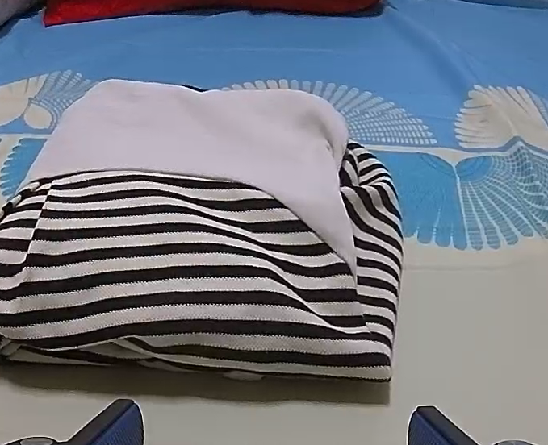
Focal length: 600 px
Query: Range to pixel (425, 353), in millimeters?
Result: 361 millimeters
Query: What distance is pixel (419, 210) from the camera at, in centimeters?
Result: 49.7 centimeters
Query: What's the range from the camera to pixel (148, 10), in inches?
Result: 37.2 inches
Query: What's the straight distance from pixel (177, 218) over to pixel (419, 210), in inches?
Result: 9.0 inches
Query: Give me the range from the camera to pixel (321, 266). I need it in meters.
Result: 0.348 meters
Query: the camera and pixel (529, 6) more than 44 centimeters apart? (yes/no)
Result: yes
